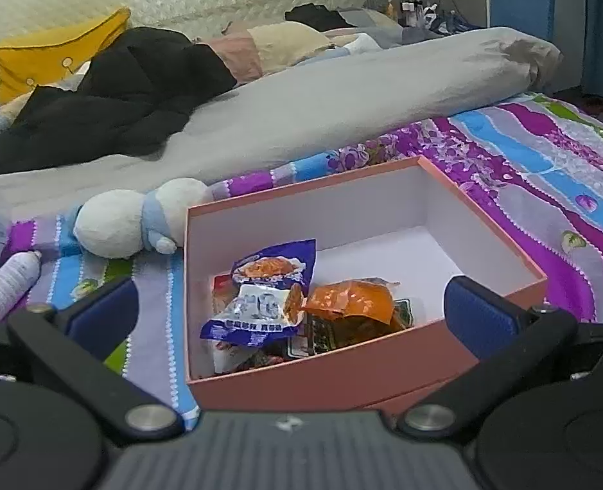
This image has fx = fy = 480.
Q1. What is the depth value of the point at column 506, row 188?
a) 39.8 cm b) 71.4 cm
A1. b

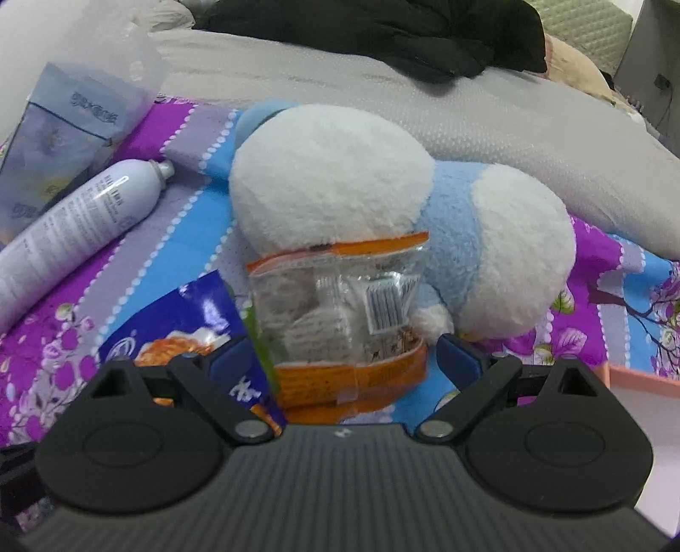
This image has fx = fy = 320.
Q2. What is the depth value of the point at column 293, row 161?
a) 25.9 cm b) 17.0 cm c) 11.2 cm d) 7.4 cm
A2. b

